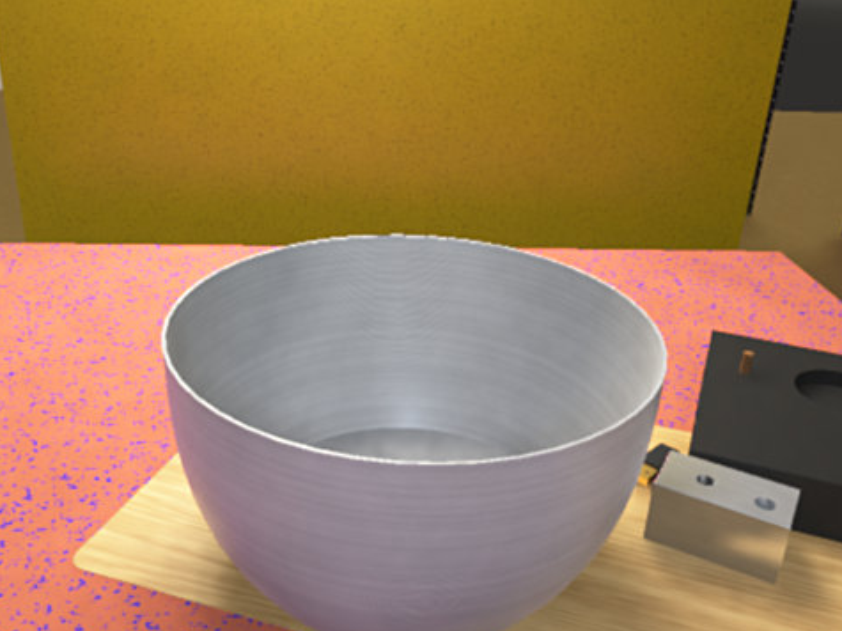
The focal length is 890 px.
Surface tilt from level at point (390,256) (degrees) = 89
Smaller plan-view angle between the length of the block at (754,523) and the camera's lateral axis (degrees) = 29
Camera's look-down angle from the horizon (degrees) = 25
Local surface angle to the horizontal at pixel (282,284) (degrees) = 88
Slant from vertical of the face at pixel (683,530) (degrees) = 0
